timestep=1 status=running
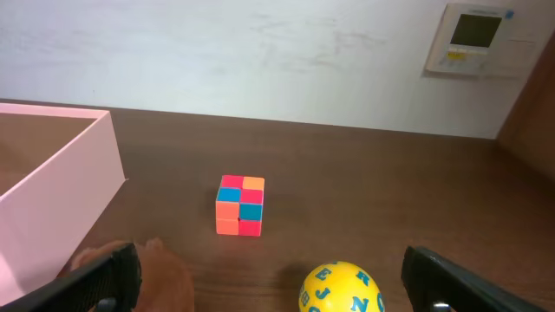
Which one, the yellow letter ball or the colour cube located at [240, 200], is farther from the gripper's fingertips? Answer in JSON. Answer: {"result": "colour cube"}
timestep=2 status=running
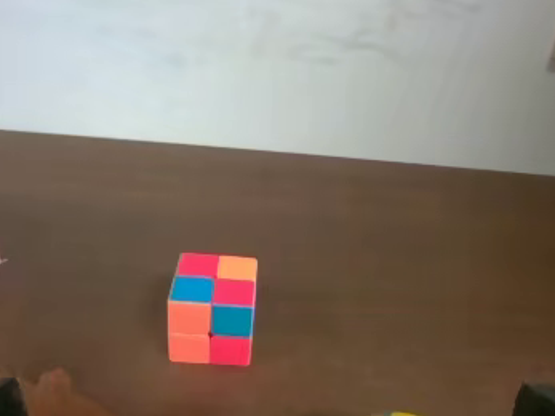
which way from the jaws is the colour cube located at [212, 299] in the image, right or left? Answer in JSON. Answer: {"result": "left"}
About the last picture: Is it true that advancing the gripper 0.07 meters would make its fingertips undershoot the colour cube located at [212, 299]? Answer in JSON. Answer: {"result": true}
